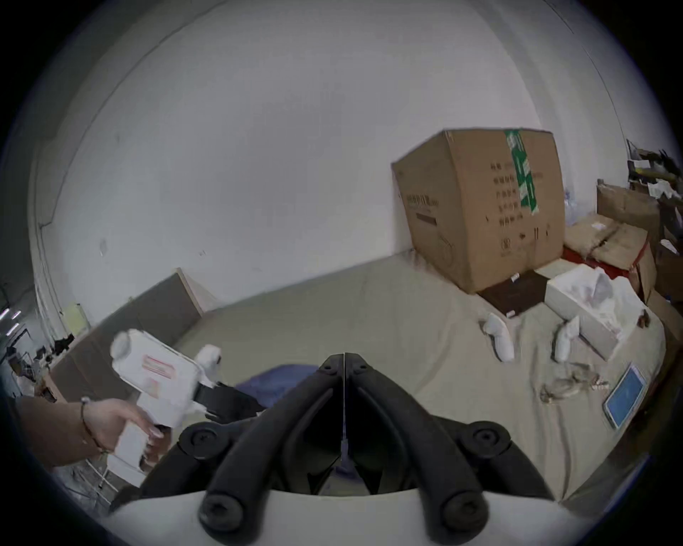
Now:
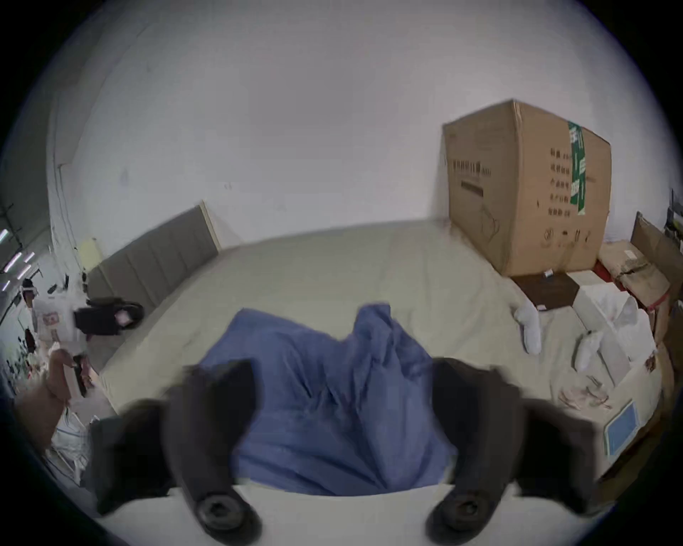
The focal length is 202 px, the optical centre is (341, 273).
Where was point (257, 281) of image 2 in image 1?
[240, 342]
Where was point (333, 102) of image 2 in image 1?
[287, 160]
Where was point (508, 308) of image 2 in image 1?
[476, 324]
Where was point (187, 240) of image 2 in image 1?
[169, 307]
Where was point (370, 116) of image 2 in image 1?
[322, 167]
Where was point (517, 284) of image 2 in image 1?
[484, 297]
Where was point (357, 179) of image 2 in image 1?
[320, 230]
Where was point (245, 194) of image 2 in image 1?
[219, 258]
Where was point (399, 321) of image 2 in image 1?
[372, 362]
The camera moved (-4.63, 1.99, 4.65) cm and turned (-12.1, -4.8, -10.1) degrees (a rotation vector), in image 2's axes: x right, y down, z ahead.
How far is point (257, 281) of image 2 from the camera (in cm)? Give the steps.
Match in image 1: (240, 342)
Lens distortion: too large to triangulate
Depth ≈ 73.1 cm
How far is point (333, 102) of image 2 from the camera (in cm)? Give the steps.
Match in image 1: (287, 160)
Lens distortion: too large to triangulate
Depth ≈ 75.9 cm
